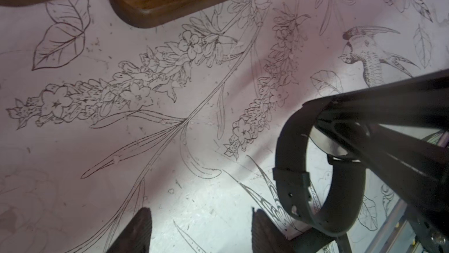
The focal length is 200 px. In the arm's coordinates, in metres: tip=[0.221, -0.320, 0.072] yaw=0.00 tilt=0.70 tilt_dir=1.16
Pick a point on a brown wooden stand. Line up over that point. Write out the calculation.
Brown wooden stand: pixel (147, 6)
Going straight down, the gripper lands at: (177, 190)
Error right in the image ≈ -0.029 m
Error up in the image ≈ 0.126 m
Image right, in the arm's axes = (cos(yaw), sin(yaw)) = (cos(0.00), sin(0.00)) = (1.000, 0.000)
Image up, in the arm's axes = (-sin(yaw), cos(yaw)) = (0.000, 1.000)
Move = error right × image right + error up × image up = -0.029 × (1.000, 0.000) + 0.126 × (0.000, 1.000) = (-0.029, 0.126) m
Goal = tip + move = (0.221, -0.320) + (-0.029, 0.126) = (0.192, -0.194) m
Length of the move = √((-0.029)² + 0.126²) = 0.129 m
Lined up to begin with (within 0.02 m)? 0.129 ≥ 0.02, so no
